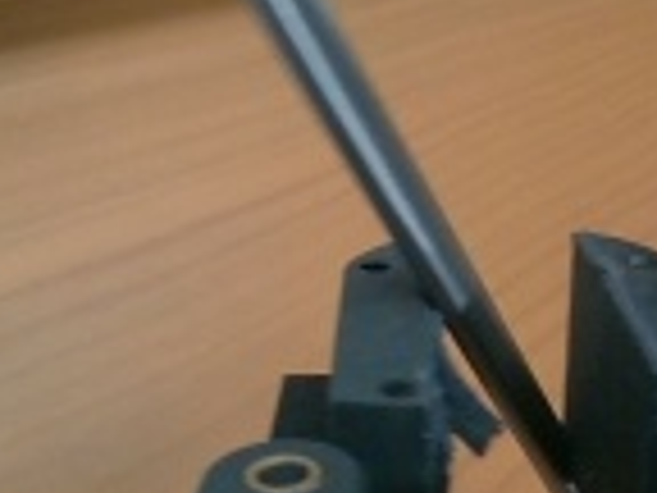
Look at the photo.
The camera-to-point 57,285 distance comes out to 5.3 inches.
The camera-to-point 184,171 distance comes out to 6.3 inches.
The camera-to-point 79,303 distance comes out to 5.4 inches.
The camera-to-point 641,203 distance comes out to 9.2 inches.
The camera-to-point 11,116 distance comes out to 5.8 inches.
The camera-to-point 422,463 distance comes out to 3.0 inches.
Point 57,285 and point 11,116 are 1.1 inches apart.
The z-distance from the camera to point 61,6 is 6.0 inches.
